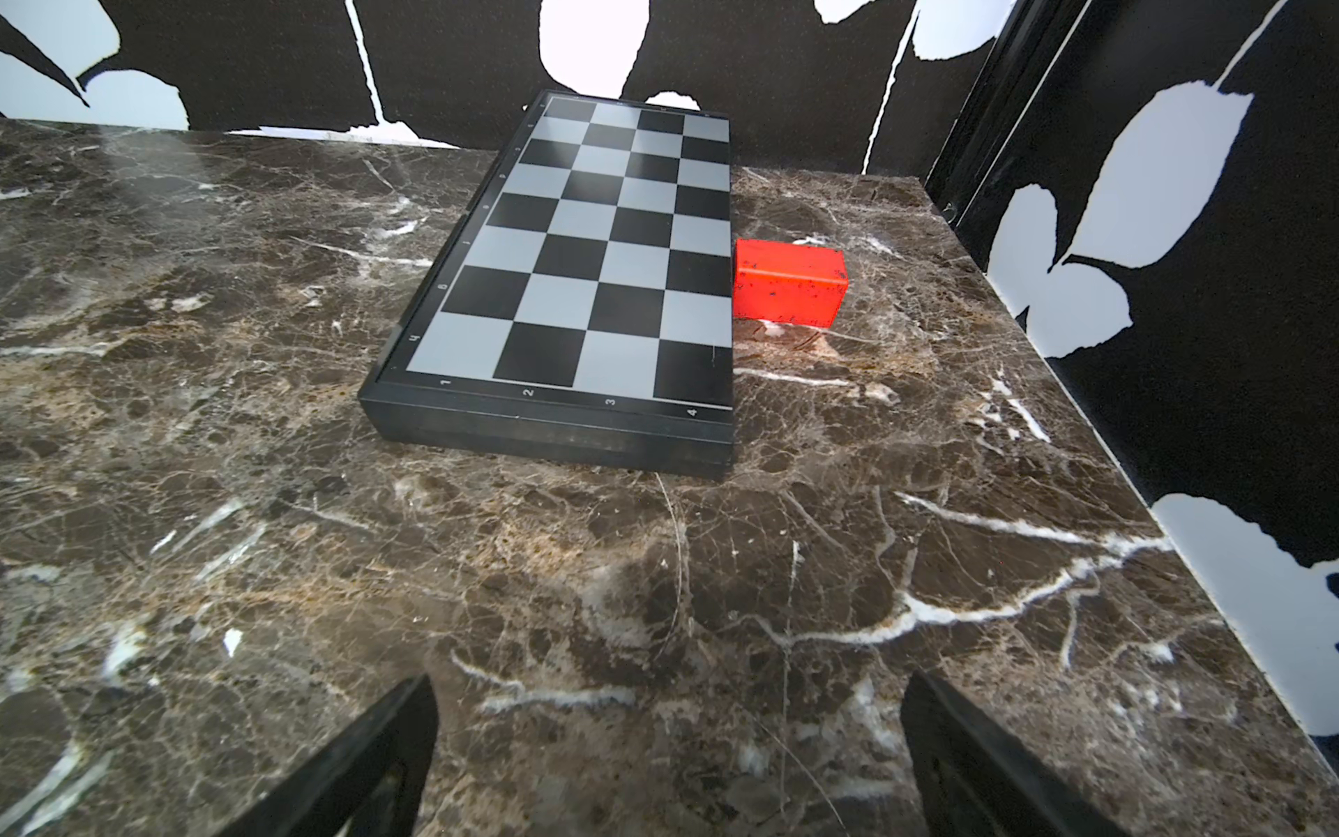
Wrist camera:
(1) The small red block — real length in inches? Round it. Leave out the unit.
Solution: 2
(2) camera to the small red block distance pls
In inches, please. Round it. Leave out the unit.
Solution: 10
(3) how far away is the flat black-and-grey checkerboard box from the camera in this shot
In inches, please. Round it. Leave out the unit.
Solution: 9
